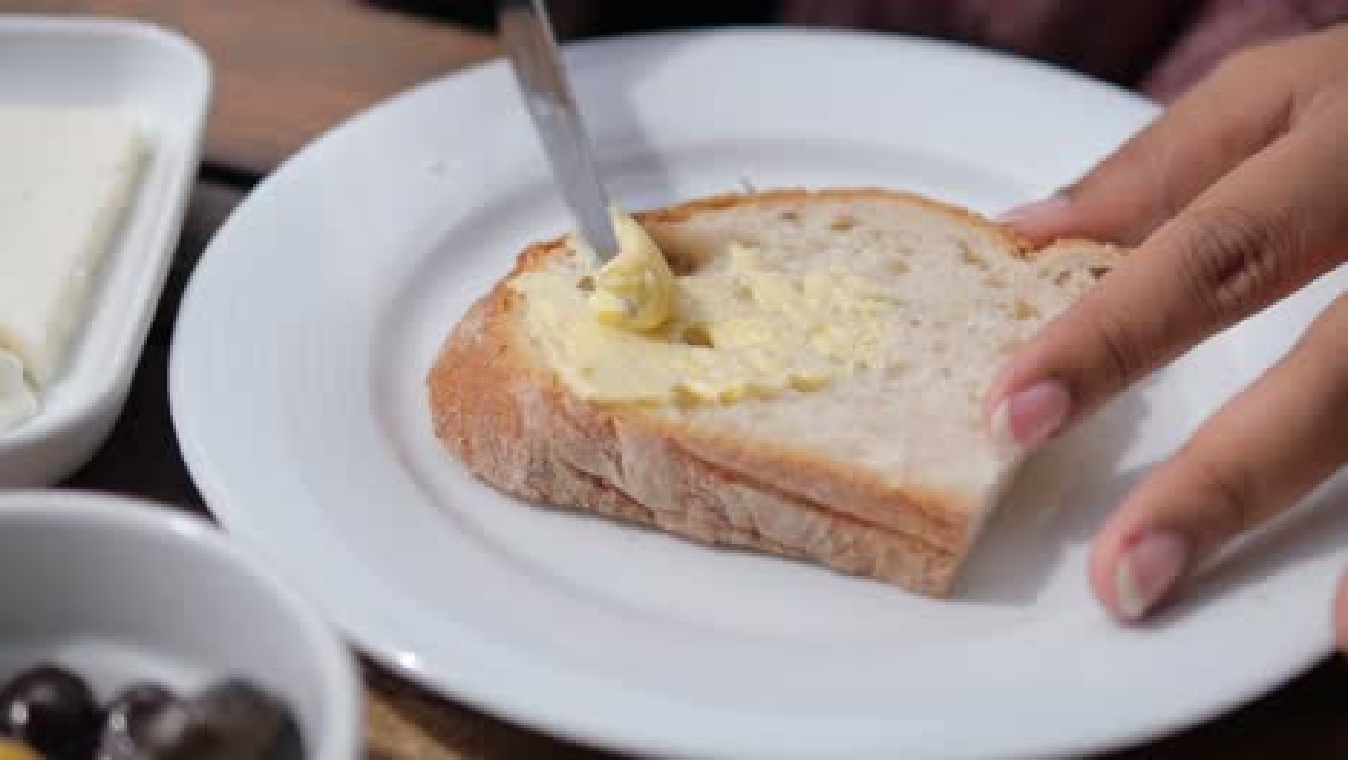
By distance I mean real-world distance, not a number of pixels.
(1) Can you measure the spot at (957, 505) to the spot at (767, 487)?
Solution: approx. 1.3in
(2) How far off is the slice of bread at (787, 444) from whoever took this picture?
Solution: approx. 15.2in
(3) Looking at this photo, what's the depth of the spot at (113, 456)?
Solution: approx. 16.1in
(4) Does the spot at (957, 505) or the spot at (721, 79) sit farther from the camera?
Solution: the spot at (721, 79)
(5) distance camera the spot at (767, 487)
Solution: approx. 15.2in
